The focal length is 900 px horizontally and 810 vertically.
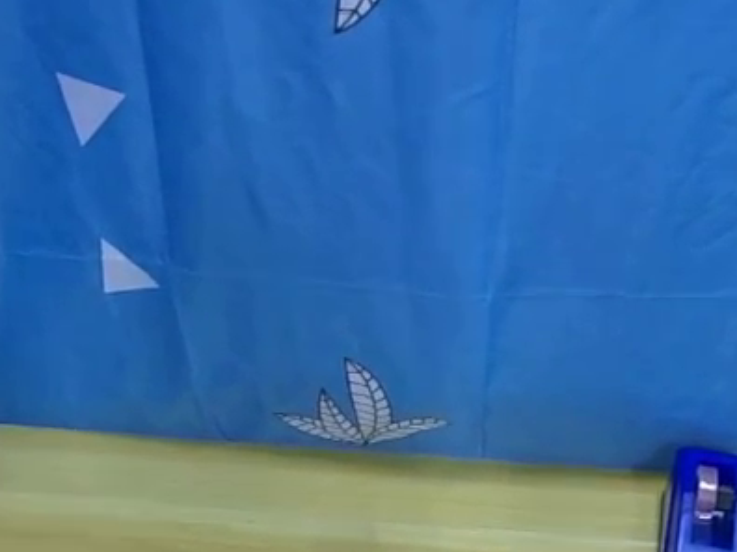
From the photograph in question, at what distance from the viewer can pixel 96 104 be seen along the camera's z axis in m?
0.646

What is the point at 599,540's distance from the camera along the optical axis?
0.702 metres

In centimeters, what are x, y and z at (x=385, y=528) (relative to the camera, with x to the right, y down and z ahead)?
(1.4, 23.4, 73.3)

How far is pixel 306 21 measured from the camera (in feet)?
1.900

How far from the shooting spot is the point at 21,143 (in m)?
0.676

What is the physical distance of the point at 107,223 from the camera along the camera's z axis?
2.297 ft

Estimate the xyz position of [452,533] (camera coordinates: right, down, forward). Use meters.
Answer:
(0.070, 0.236, 0.722)

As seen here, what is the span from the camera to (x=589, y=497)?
746 mm

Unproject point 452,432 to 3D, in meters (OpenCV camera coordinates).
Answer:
(0.072, 0.150, 0.763)

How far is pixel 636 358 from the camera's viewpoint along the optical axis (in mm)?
691

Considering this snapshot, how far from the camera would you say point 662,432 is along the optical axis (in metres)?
0.739

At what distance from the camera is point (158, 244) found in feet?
2.276
